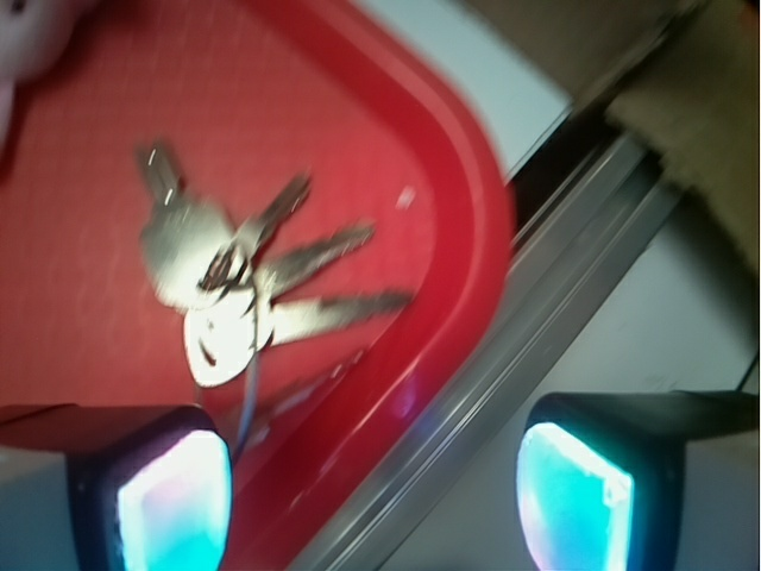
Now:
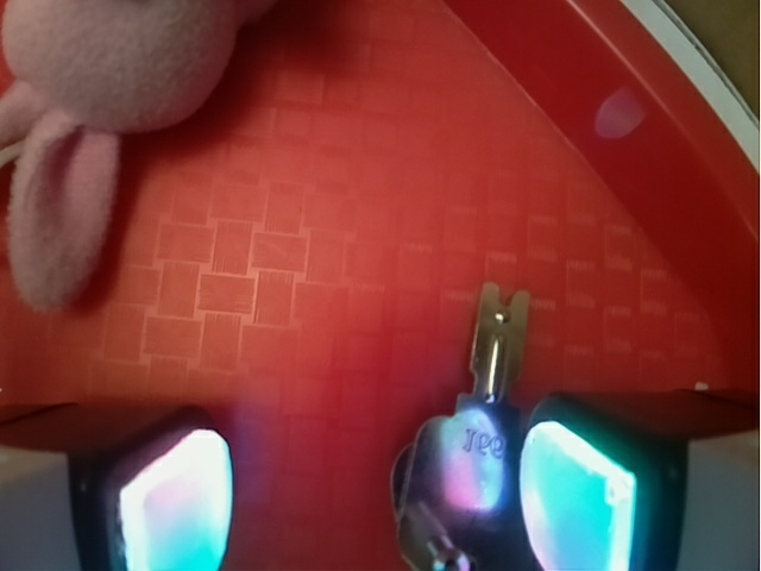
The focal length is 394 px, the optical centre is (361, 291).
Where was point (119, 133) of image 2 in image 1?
[15, 83]
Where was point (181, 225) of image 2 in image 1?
[53, 130]
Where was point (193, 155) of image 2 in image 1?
[59, 91]
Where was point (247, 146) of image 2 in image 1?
[89, 81]
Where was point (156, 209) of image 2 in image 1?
[40, 124]
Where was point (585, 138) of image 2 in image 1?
[298, 43]
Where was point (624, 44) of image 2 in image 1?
out of view
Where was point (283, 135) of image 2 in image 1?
[110, 71]
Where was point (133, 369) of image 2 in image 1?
[31, 212]
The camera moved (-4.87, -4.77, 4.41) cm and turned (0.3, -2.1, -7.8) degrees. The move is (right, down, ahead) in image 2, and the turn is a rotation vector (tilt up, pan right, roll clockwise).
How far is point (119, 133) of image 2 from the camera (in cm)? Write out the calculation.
In image 1: (15, 83)
Lens distortion: too large to triangulate
Depth by eye: about 6.1 cm
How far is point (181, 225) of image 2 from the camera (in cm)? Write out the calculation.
In image 1: (53, 130)
Lens distortion: too large to triangulate
Depth by eye: about 6.8 cm
